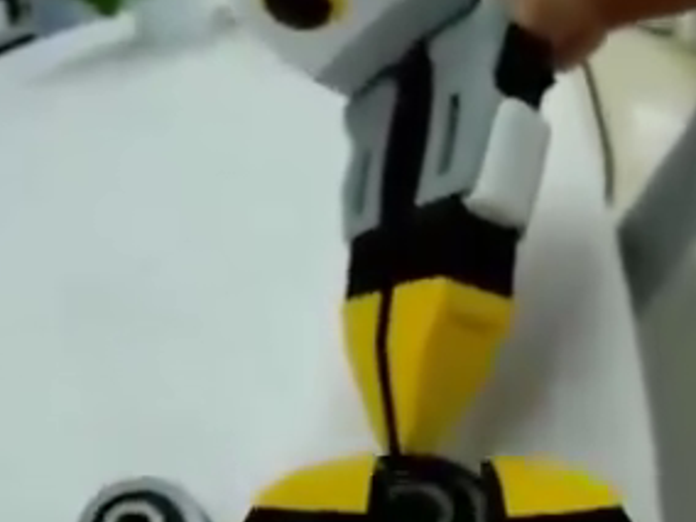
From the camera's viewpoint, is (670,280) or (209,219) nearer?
(670,280)

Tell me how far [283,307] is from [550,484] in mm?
159

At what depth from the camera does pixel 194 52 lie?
26.57 inches

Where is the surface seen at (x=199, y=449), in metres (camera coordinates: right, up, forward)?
(-0.053, -0.066, 0.170)

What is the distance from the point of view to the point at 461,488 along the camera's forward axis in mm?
123

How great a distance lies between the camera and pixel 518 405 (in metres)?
0.18

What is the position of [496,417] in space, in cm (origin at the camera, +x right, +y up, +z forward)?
(5.1, -5.7, 17.4)

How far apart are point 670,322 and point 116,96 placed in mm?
567

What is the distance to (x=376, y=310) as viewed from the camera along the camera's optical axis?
0.15 m

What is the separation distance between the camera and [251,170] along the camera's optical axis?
34.6cm

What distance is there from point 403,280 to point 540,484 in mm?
68

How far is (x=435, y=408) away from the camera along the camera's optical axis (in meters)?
0.13

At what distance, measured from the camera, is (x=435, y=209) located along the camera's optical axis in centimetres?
13.6

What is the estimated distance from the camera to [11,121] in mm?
508

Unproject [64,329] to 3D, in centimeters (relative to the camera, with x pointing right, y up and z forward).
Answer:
(-13.6, -3.5, 22.2)

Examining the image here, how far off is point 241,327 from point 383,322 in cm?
9.4

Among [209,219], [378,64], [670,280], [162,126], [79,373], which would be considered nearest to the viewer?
[378,64]

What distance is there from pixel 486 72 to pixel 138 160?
313 mm

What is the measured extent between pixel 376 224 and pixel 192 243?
14.7cm

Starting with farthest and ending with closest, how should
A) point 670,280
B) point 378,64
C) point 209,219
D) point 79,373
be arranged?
point 209,219 > point 670,280 > point 79,373 > point 378,64

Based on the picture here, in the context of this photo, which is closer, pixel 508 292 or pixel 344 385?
pixel 508 292

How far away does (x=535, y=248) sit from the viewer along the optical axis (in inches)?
9.95
